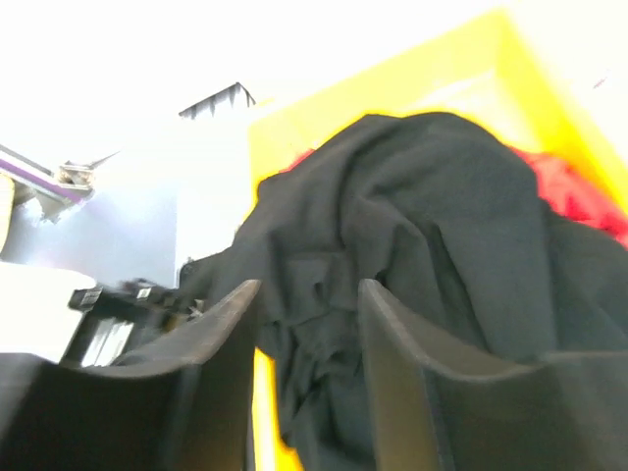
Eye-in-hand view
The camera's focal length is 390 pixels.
Q1. Determine how far the end effector tips are from the red garment near x=572, y=196.
A1. 7 inches.

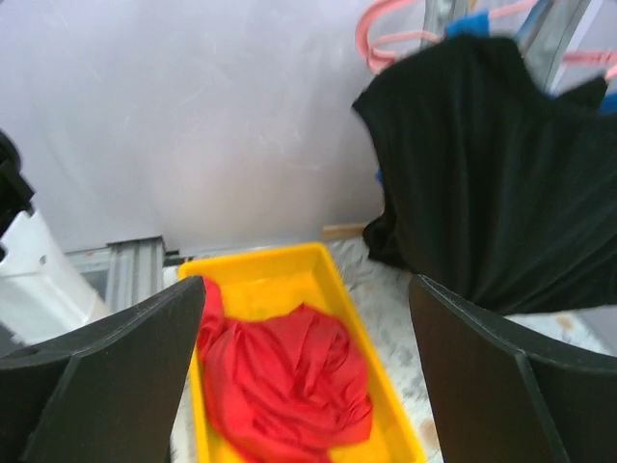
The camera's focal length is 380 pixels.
Q2. Determine how far the end effector tips are from the red garment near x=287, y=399.
A2. 14 inches.

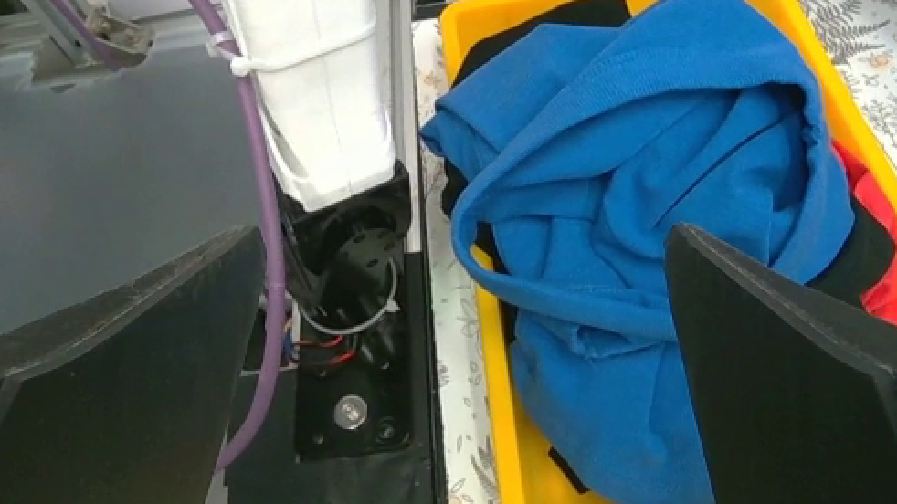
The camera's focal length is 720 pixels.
Q3. Determine how far the end effector tips are from the red garment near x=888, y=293.
A3. 12 inches.

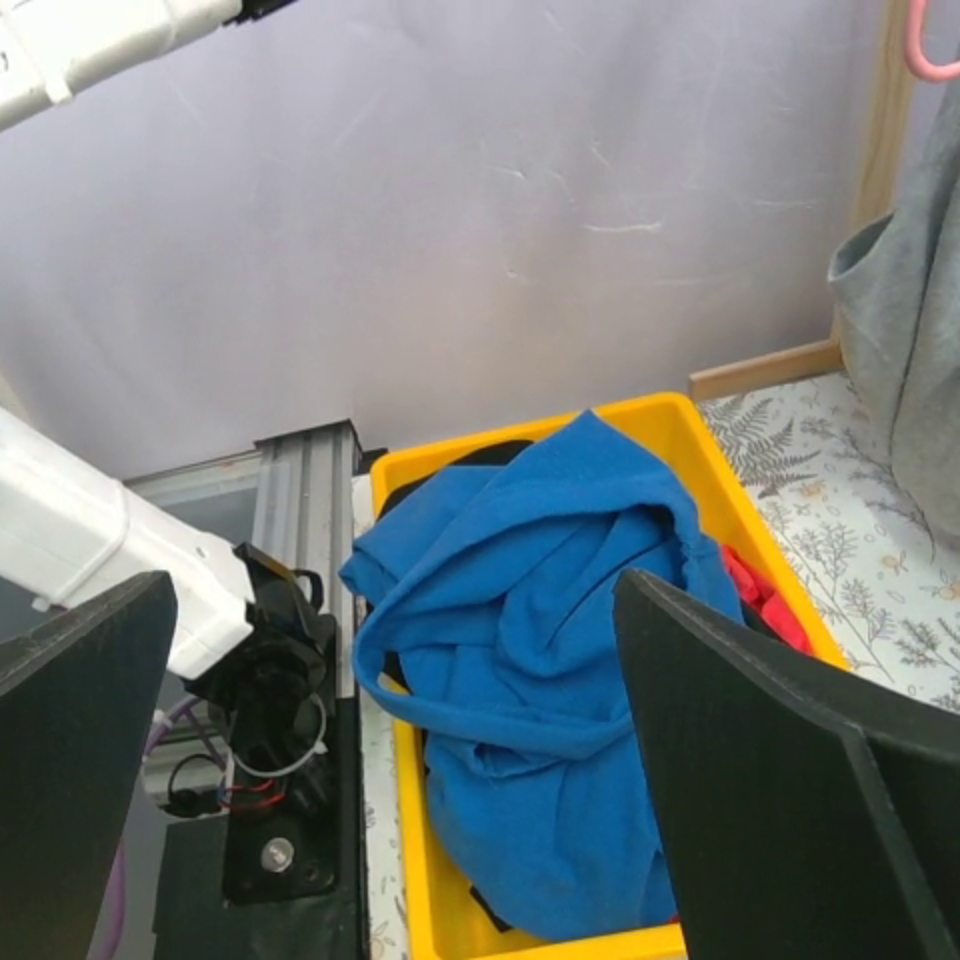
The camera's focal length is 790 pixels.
Q4. Determine how far the end effector tips are from the red garment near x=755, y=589.
A4. 15 inches.

